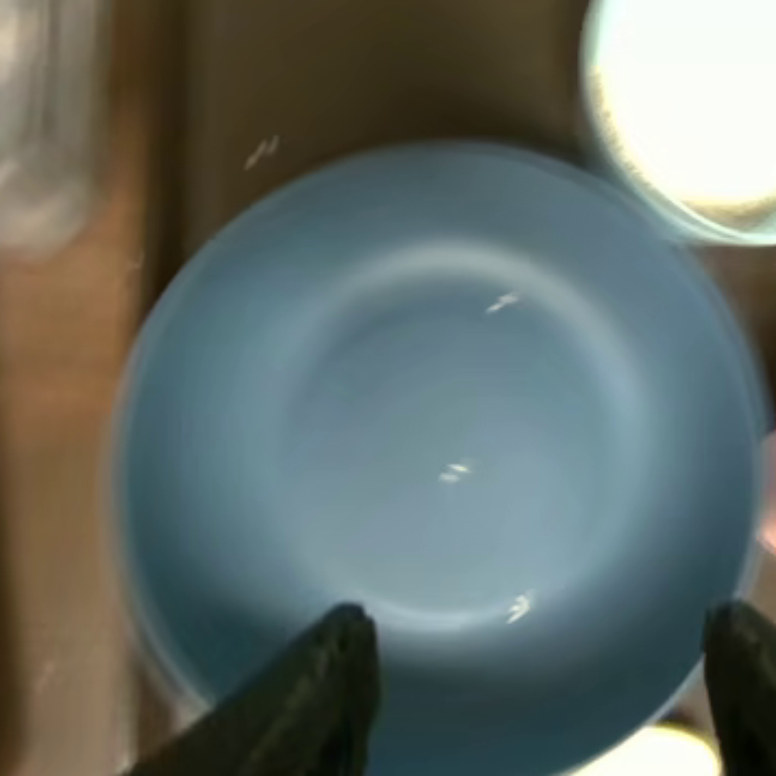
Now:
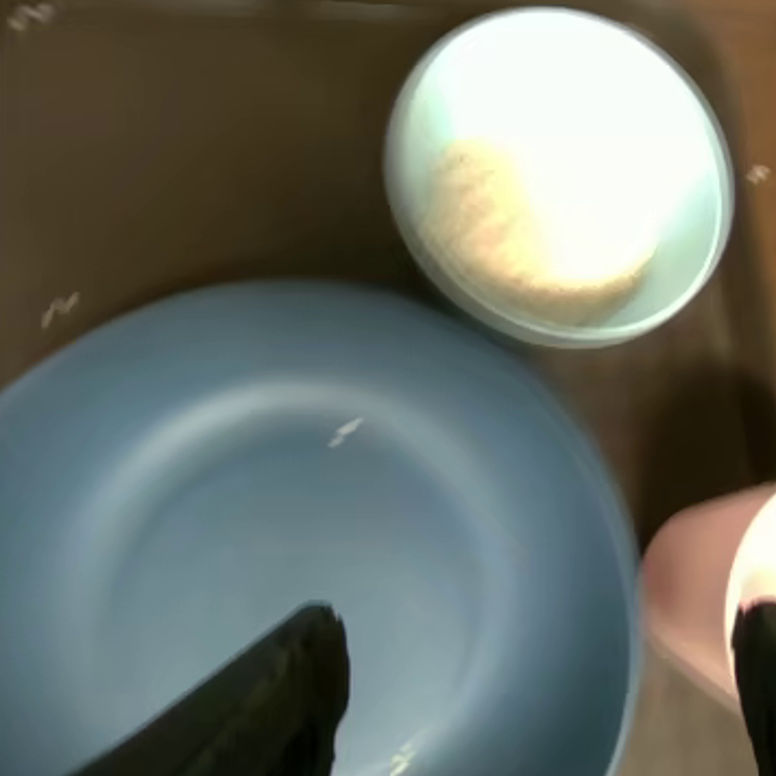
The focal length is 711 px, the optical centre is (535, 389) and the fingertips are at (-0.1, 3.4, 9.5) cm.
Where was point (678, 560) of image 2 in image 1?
out of view
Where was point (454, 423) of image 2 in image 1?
[608, 303]
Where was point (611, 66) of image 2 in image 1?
out of view
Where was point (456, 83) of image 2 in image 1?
out of view
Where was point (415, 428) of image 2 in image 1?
[569, 300]
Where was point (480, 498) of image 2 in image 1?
[621, 376]
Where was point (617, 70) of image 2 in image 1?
out of view
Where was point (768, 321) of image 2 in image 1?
out of view
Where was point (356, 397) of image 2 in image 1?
[518, 266]
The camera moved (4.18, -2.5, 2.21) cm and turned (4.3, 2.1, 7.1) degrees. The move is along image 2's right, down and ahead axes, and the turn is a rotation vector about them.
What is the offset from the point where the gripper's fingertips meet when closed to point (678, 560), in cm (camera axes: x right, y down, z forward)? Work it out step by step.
In image 1: out of view, so can't triangulate
Estimated depth ≈ 23.1 cm
Right of the camera = (x - centre x) · depth / focal length = (678 - 535) · 23.1 / 711 = 4.6 cm
Down from the camera = (y - centre y) · depth / focal length = (560 - 389) · 23.1 / 711 = 5.6 cm
From the fingertips = (right, down, depth) - fingertips = (4.6, 5.6, 23.1) - (-0.1, 3.4, 9.5) = (4.7, 2.2, 13.6) cm
If I closed now, would that point be between the fingertips? no
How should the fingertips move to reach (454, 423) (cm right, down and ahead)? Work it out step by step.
In image 1: (608, 303)
Lens distortion: small
Without the rotation = (608, 303) rotated by (-4.3, -2.1, -7.1) degrees = (574, 350)
Disparity in x = 574 - 454 = 120 px
Pixels from centre = 574 - 535 = 39 px
Depth = (focal length · move right - pixels from centre · move ahead) / disparity = (711 · 4.18 - 39 · 2.21) / 120 = (2971.98 - 86.19) / 120 = 2885.79 / 120 = 24.0 cm
Right of the camera = (x - centre x) · depth / focal length = (454 - 535) · 24.0 / 711 = -2.7 cm
Down from the camera = (y - centre y) · depth / focal length = (423 - 389) · 24.0 / 711 = 1.1 cm
From the fingertips = (right, down, depth) - fingertips = (-2.7, 1.1, 24.0) - (-0.1, 3.4, 9.5) = (-2.6, -2.3, 14.5) cm
If I closed now, would that point be between the fingertips? no
